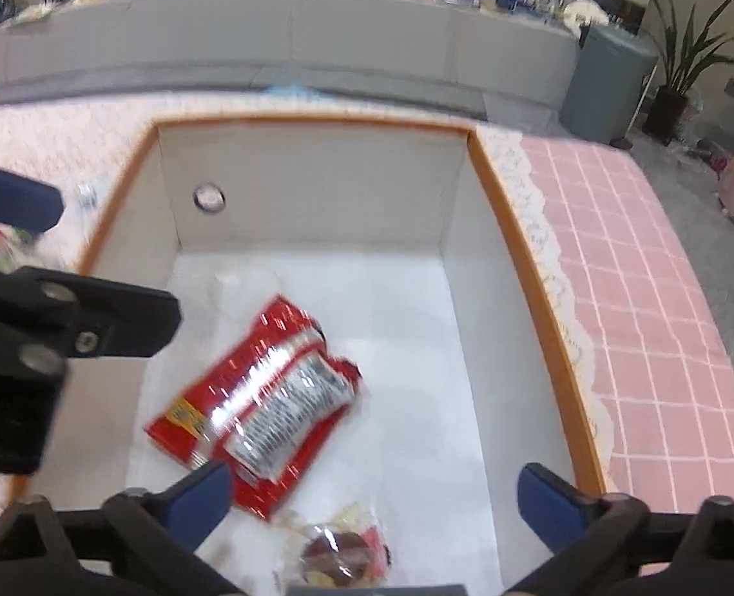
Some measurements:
In camera coordinates, the spot at (733,254) has a depth of 1154 millimetres.
The distance between the lens and the spot at (410,351) is 312 millimetres.
In the depth comparison of the spot at (493,172) and the spot at (428,223), the closer one is the spot at (493,172).
Measured point to point, the spot at (1,315) and the spot at (493,172) are 244 millimetres apart.
The spot at (432,457) sits 264 millimetres from the camera.
